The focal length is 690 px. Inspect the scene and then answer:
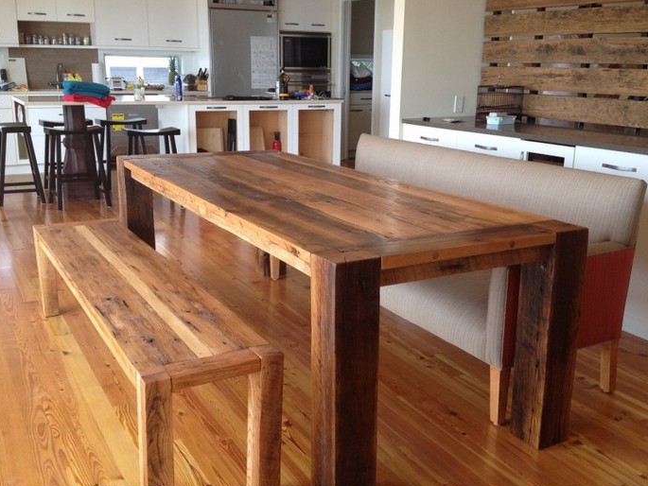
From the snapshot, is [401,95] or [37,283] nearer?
[37,283]

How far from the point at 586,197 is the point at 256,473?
1.56m

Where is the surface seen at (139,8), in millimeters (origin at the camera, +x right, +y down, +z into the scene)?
(-2103, -2671, 7861)

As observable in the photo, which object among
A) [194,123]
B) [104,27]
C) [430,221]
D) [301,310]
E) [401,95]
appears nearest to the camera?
[430,221]

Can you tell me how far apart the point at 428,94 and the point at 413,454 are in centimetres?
306

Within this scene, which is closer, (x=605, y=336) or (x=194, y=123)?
(x=605, y=336)

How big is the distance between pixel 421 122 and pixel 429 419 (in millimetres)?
2460

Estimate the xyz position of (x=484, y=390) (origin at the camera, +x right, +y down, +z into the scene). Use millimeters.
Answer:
(603, 555, 2585)

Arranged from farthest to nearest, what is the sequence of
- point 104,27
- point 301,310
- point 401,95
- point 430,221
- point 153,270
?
point 104,27
point 401,95
point 301,310
point 153,270
point 430,221

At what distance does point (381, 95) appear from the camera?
8269 mm

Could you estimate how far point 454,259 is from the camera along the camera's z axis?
187cm

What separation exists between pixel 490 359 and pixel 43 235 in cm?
205

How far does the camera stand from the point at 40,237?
312cm

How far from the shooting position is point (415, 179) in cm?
338

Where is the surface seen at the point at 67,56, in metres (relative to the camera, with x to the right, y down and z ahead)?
(-2.95, -2.15, 7.94)

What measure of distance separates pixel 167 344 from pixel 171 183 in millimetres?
1003

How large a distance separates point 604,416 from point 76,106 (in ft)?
15.6

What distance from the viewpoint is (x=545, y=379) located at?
2124mm

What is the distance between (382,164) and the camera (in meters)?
3.60

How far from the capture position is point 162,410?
167cm

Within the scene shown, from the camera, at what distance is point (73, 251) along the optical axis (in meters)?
2.83

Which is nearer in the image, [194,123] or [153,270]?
[153,270]

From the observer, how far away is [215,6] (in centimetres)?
797
